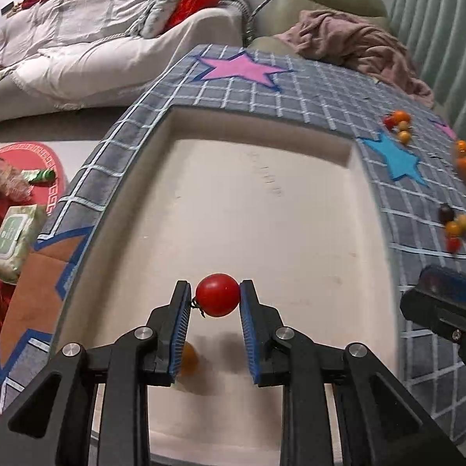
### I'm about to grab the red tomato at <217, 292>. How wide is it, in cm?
Something like 2.1 centimeters.

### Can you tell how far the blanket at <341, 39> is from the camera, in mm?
The blanket at <341, 39> sits about 632 millimeters away.

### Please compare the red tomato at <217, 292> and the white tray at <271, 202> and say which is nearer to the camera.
Going with the red tomato.

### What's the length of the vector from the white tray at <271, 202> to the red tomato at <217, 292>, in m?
Somewhere around 0.116 meters.

